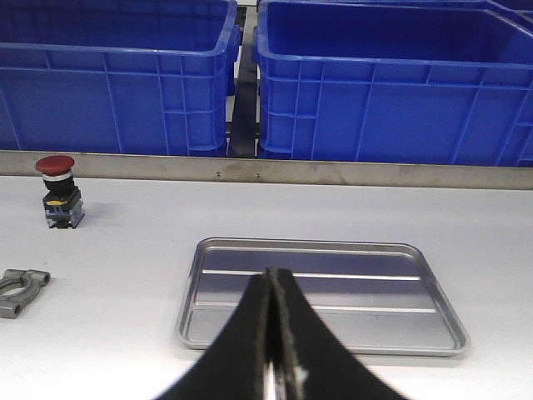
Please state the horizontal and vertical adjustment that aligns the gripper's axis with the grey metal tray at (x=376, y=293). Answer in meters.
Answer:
0.102 metres to the right / 0.156 metres down.
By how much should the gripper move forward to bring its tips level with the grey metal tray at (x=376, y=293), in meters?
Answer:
0.232 metres.
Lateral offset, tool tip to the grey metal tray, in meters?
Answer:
0.102 metres to the right.
